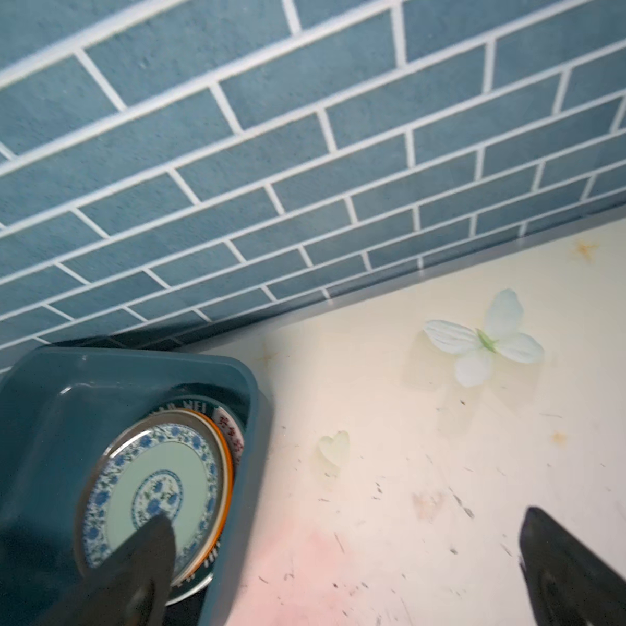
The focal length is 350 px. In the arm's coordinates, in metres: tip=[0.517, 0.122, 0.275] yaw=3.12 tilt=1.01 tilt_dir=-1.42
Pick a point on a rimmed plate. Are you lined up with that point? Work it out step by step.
Rimmed plate: at (164, 468)
Spot straight below the gripper: (414, 537)
Offset right in the image ≈ -0.242 m
Offset up in the image ≈ 0.054 m
Image right, in the arm's axes = (cos(yaw), sin(yaw)) = (cos(3.12), sin(3.12)) = (-1.000, 0.022)
Image up, in the arm's axes = (-sin(yaw), cos(yaw)) = (-0.022, -1.000)
Move = offset right · image right + offset up · image up = -0.242 · (-1.000, 0.022) + 0.054 · (-0.022, -1.000) = (0.241, -0.059) m
Goal = tip + move = (0.517, 0.122) + (0.241, -0.059) = (0.758, 0.063) m
Length of the move = √(0.241² + (-0.059)²) = 0.248 m
Lined up (within 0.02 m)? 0.248 ≥ 0.02, so no
